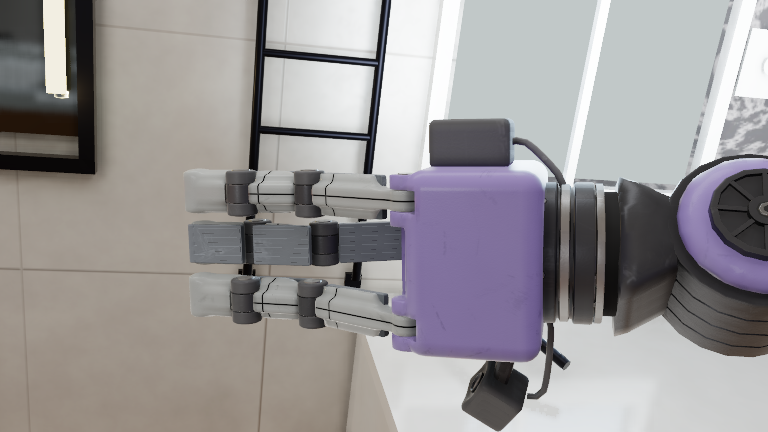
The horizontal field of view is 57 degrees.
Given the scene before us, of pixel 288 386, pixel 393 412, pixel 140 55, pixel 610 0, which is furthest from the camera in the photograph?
pixel 288 386

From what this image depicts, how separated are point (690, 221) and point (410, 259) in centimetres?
11.2

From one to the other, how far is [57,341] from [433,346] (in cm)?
175.0

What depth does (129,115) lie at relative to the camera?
1.651 m

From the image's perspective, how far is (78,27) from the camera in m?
1.528

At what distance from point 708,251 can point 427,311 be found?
11.2 cm

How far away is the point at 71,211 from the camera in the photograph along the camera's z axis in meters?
1.699

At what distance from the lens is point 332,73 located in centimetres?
170.8

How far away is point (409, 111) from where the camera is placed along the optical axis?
177.6 cm

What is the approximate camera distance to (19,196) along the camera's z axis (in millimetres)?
1664

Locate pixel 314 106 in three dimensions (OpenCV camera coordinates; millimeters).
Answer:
(-170, -268, 1726)

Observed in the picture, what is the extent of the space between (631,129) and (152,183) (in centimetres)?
125.3

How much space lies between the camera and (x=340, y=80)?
67.62 inches

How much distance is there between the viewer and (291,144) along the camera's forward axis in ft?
5.730

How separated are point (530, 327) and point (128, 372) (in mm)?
1781

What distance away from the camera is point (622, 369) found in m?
1.672

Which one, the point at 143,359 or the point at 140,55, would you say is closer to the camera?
the point at 140,55

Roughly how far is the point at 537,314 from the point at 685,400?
1469mm

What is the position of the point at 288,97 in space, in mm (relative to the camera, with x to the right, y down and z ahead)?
(-231, -287, 1707)

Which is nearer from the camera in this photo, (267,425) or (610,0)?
(610,0)

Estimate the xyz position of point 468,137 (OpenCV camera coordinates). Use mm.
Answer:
(37, -34, 308)

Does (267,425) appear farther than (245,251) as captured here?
Yes

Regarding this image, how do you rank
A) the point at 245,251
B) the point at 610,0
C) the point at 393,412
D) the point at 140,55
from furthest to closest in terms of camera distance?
the point at 610,0 > the point at 140,55 > the point at 393,412 > the point at 245,251
